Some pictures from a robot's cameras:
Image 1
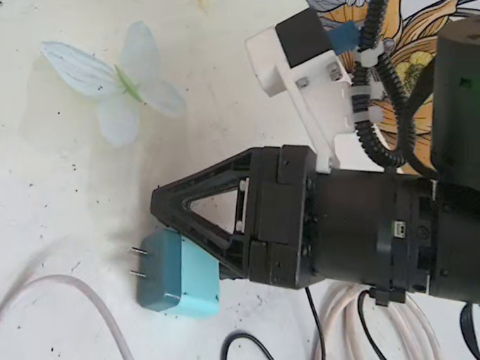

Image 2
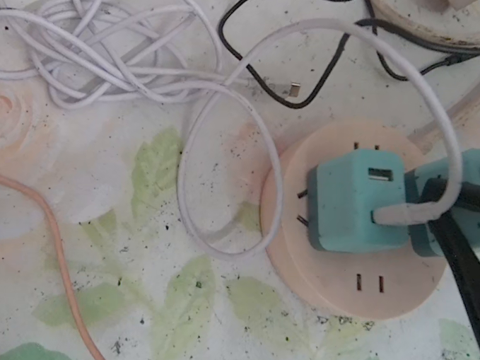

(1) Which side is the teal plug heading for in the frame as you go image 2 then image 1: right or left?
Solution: left
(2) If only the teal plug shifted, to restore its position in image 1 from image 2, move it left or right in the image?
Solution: left
